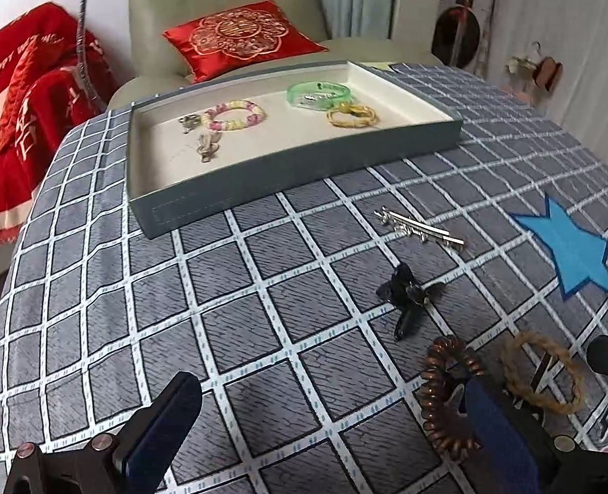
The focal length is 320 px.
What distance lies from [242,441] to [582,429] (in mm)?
183

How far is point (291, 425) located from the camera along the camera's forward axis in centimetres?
12.2

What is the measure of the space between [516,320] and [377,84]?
0.323 m

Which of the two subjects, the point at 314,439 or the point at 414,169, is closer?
the point at 314,439

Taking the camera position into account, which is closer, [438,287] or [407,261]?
[438,287]

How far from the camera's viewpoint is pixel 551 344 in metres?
0.134

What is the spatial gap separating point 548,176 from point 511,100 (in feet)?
0.917

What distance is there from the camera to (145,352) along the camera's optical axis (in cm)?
14.6

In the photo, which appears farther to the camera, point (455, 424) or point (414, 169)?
point (414, 169)

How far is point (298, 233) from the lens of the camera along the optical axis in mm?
200

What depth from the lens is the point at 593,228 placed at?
8.34 inches

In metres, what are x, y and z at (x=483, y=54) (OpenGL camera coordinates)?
(1.287, 1.511, -1.778)

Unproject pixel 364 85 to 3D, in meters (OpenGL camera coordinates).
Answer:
(0.074, 0.217, -0.375)

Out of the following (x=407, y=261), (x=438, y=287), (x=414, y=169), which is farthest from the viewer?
(x=414, y=169)

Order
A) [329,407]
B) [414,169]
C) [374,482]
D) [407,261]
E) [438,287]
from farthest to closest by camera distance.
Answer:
[414,169] > [407,261] > [438,287] > [329,407] > [374,482]

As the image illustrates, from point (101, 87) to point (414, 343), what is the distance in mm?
1398

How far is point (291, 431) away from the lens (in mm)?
120

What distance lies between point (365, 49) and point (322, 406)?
1.046 metres

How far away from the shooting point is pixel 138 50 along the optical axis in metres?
0.886

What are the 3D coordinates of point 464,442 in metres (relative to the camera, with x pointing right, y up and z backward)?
(0.068, -0.082, -0.103)

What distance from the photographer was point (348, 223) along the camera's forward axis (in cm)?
20.5

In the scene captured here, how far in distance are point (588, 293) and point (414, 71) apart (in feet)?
1.568

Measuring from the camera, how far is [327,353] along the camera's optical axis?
0.145m
